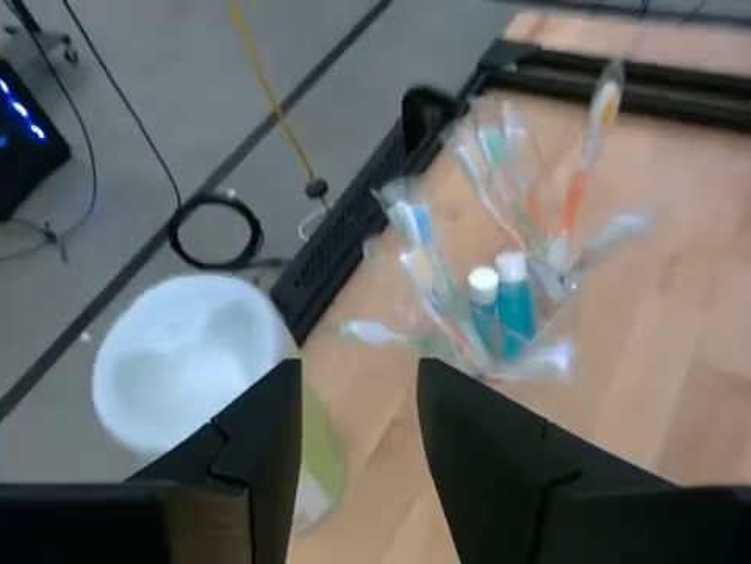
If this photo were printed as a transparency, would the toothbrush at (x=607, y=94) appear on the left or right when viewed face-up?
Right
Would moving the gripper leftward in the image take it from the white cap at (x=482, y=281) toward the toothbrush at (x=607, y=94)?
No
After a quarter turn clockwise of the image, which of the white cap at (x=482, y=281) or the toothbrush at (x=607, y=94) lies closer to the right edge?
The toothbrush
